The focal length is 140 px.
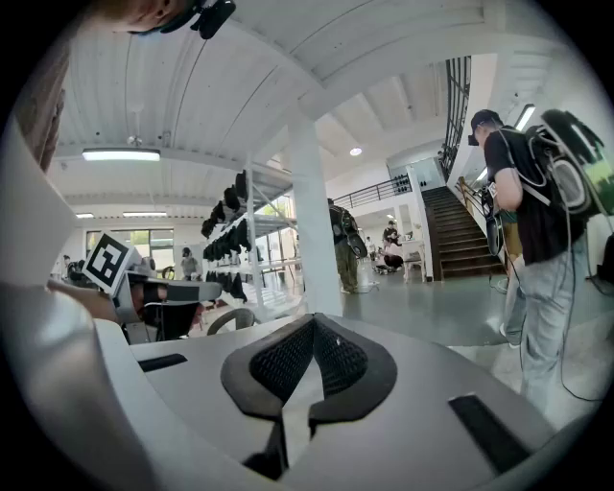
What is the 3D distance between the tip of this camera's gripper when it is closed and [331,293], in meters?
1.228

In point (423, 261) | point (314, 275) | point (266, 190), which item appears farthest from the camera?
point (423, 261)

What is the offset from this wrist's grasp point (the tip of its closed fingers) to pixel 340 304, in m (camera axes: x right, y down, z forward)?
(0.268, 0.525, 1.221)

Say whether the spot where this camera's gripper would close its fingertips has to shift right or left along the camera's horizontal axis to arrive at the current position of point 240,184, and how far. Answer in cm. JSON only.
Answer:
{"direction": "left", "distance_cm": 55.3}

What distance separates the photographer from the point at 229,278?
1294 millimetres

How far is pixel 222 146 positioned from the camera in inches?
70.52

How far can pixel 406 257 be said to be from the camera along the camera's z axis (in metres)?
2.689

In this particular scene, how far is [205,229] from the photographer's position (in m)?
1.889

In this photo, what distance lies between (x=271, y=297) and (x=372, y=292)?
5.308ft

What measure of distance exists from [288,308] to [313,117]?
81.39 inches

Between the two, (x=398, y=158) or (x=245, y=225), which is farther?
(x=398, y=158)

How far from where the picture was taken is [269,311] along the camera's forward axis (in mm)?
1205

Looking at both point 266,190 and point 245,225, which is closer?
point 245,225

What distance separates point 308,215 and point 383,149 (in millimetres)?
6921

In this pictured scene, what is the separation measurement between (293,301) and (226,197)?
1176 millimetres

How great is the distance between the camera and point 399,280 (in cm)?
265.7

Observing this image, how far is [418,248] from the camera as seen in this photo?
246.4 centimetres

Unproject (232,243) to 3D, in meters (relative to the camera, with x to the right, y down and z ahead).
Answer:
(-0.673, -0.012, 1.122)

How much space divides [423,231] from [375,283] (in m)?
1.340

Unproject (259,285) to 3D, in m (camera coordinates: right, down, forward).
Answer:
(-0.387, 0.295, 0.994)

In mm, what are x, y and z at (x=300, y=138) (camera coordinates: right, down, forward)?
(-124, -1074, 1273)

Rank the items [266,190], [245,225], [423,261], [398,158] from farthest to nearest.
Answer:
[398,158], [423,261], [266,190], [245,225]

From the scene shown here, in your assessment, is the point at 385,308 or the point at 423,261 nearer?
the point at 385,308

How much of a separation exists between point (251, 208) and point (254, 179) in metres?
0.440

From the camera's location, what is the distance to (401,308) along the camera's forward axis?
1495mm

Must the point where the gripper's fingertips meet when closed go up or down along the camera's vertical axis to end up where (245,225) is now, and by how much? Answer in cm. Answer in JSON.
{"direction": "up", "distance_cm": 18.9}

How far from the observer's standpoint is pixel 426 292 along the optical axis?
67.43 inches
